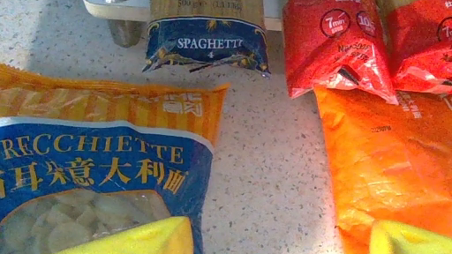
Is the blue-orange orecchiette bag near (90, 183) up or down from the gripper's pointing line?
down
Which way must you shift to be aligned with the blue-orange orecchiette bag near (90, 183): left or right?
left
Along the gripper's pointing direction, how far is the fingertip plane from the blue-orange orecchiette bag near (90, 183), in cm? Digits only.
7.4
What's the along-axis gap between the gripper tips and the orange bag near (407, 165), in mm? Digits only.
144
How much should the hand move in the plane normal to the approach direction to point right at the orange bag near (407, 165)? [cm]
right by 9.5, down by 7.9
